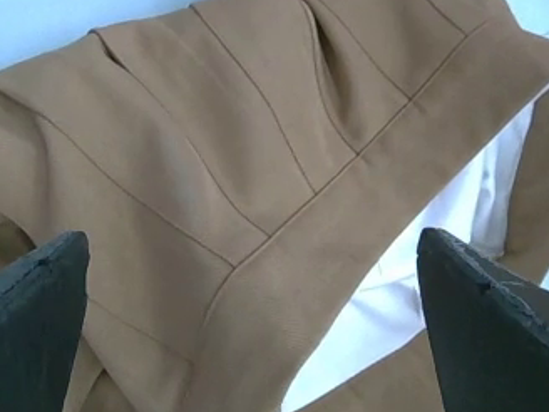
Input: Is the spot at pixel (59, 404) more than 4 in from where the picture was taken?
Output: Yes
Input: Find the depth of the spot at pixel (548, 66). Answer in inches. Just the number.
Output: 11.8
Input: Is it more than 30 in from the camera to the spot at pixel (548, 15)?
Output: No
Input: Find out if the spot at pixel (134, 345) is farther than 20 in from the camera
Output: No
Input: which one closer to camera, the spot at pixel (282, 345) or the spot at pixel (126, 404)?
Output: spot at pixel (282, 345)
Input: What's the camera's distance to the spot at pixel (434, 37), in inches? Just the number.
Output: 12.5
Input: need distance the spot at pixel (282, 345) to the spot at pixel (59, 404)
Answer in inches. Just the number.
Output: 4.1
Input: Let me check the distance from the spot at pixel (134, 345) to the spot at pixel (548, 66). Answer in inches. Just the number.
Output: 8.6
